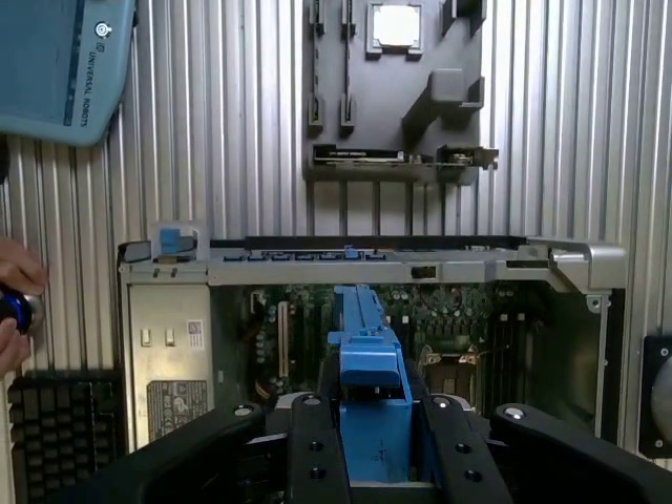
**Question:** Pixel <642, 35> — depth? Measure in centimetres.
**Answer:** 48.9 centimetres

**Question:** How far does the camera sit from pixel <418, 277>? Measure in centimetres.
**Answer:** 33.5 centimetres

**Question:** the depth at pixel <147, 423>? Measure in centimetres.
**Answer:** 34.4 centimetres

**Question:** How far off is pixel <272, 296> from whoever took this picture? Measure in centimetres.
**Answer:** 48.5 centimetres

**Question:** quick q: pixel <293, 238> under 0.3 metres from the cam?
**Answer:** no

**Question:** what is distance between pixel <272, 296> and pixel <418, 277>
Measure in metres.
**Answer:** 0.208 metres

